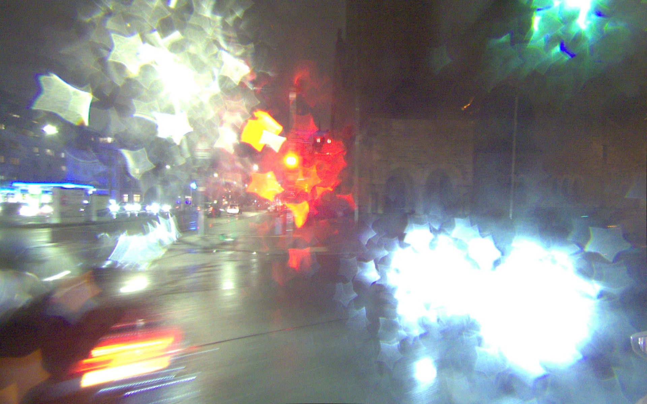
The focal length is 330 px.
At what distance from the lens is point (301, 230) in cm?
1670

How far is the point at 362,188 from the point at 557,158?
1880 cm

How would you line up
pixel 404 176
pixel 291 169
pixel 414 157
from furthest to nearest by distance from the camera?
pixel 404 176 > pixel 414 157 > pixel 291 169

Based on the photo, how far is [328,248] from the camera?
1137 centimetres

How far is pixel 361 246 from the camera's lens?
11.4 metres

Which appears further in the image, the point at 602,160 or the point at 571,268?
the point at 602,160

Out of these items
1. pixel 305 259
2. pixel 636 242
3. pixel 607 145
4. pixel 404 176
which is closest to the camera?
pixel 636 242

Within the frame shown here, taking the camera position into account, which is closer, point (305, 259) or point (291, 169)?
point (305, 259)

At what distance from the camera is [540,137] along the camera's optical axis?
30.6 metres

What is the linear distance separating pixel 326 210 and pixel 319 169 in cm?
1335

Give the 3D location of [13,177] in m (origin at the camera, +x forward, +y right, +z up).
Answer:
(60.41, -56.89, 4.78)

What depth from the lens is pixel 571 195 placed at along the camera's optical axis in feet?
101

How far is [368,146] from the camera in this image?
72.9 feet

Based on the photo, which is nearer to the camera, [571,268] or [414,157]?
[571,268]

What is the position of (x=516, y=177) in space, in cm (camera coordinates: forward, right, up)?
(3052, 1756, 236)

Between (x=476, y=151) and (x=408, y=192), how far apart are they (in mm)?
7736

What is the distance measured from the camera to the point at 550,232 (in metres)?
5.38

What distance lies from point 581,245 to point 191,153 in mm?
14878

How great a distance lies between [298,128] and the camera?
11857 mm

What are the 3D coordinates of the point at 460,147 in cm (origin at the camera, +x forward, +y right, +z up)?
(2227, 902, 364)

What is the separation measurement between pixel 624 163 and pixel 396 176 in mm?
23364

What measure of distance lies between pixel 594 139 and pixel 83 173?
96353mm

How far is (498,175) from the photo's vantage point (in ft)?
99.2
